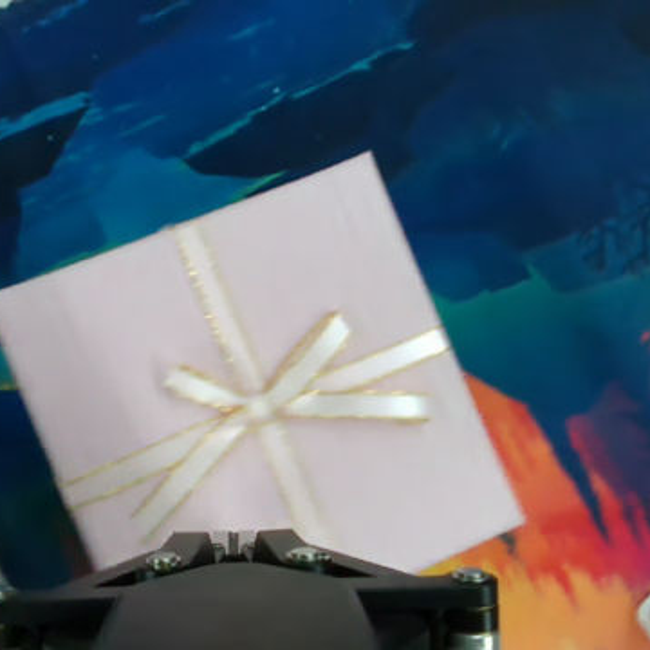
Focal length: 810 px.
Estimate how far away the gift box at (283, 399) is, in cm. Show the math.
Actual size ≈ 14.7 cm
Endpoints: (61, 491), (443, 333)
Apparent size = sqrt((443 - 61)^2 + (491 - 333)^2) = 413 px
Distance from the camera = focal length * actual size / apparent size = 810 * 14.7 / 413 = 28.8 cm
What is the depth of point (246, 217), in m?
0.288
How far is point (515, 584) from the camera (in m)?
0.376
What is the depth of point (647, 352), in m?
0.370
